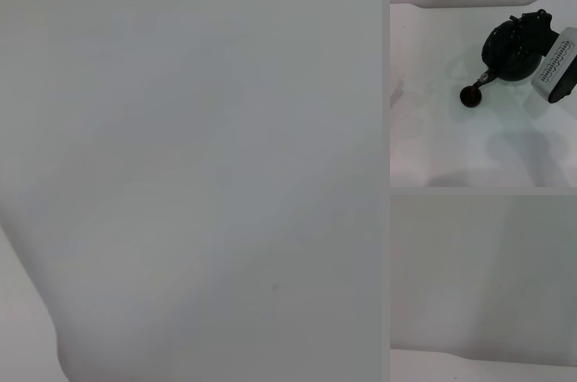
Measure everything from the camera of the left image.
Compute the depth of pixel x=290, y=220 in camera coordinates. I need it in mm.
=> Approx. 492 mm
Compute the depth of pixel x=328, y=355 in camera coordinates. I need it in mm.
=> Approx. 454 mm
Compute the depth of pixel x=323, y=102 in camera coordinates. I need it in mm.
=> Approx. 503 mm
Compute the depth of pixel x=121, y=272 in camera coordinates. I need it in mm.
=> Approx. 552 mm
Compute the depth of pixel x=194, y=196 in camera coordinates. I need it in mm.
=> Approx. 537 mm
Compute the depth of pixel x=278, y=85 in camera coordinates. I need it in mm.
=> Approx. 525 mm
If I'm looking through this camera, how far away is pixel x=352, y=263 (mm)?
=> Approx. 463 mm
